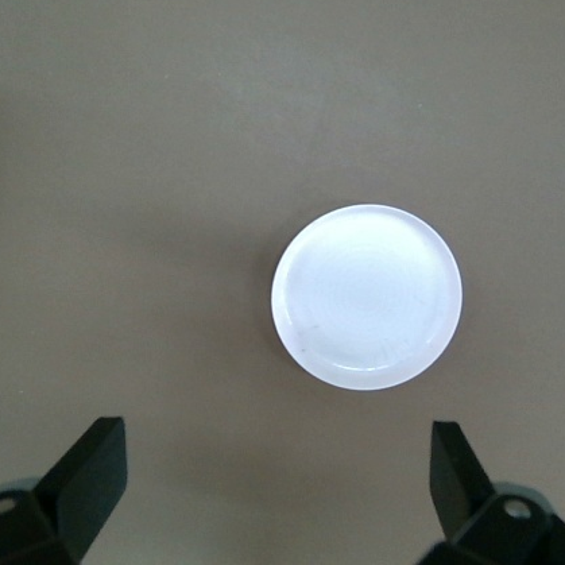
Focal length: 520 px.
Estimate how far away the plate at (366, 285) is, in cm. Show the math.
Physical size ≈ 18.6 cm
Edge pixels: (271, 297), (461, 297)
Apparent size = 461 − 271 = 190 px
Distance = focal length × physical size ÷ apparent size = 520 × 18.6 ÷ 190 = 50.9 cm
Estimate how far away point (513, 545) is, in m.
0.095
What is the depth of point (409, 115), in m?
0.500
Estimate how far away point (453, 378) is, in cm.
53.9
